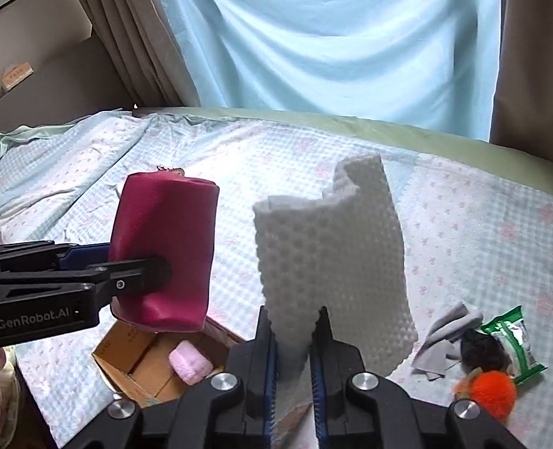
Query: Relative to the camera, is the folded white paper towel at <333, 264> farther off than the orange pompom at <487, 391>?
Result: No.
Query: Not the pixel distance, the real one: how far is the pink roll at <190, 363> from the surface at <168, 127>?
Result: 0.926 m.
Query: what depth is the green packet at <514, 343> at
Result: 0.351 m.
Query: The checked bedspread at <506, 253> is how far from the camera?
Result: 0.484 m.
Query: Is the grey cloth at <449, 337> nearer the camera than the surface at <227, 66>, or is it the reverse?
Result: The grey cloth at <449, 337>.
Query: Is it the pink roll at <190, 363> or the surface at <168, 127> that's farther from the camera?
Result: The surface at <168, 127>.
